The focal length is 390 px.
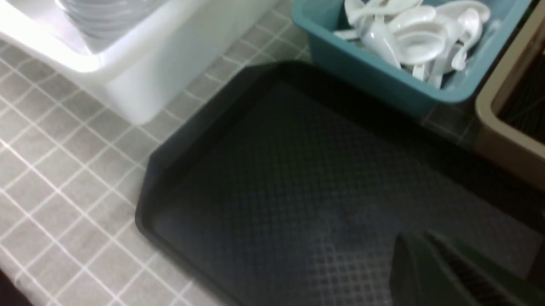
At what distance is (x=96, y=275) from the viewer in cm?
39.3

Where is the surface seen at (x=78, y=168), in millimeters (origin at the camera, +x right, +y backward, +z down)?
(-235, -451, 9)

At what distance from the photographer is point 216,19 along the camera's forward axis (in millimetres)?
468

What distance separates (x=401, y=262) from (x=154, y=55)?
37.9 centimetres

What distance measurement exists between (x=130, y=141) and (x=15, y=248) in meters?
0.163

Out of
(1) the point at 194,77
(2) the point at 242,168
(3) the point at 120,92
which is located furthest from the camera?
(1) the point at 194,77

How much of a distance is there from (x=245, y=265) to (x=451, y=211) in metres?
0.235

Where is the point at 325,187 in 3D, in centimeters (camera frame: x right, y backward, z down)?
(5.3, -44.3, 3.1)

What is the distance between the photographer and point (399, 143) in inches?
18.60

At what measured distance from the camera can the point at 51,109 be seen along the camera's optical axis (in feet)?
1.611

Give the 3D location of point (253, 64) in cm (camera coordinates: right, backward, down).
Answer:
(-3.7, -53.1, -13.1)

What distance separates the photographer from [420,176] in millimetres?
452

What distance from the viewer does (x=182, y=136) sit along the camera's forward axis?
17.27 inches

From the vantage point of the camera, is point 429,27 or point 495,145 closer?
point 495,145

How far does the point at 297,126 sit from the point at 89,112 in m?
0.263

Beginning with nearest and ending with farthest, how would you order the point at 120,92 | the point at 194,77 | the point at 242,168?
1. the point at 120,92
2. the point at 242,168
3. the point at 194,77

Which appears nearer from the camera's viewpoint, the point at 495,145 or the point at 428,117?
the point at 495,145

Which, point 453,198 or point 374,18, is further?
point 374,18

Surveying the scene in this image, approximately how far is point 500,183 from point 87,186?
47.1cm

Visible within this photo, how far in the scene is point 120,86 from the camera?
0.396m

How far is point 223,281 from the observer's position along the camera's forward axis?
1.285 feet

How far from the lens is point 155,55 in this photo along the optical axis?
41.1 cm

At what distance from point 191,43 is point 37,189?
0.241m
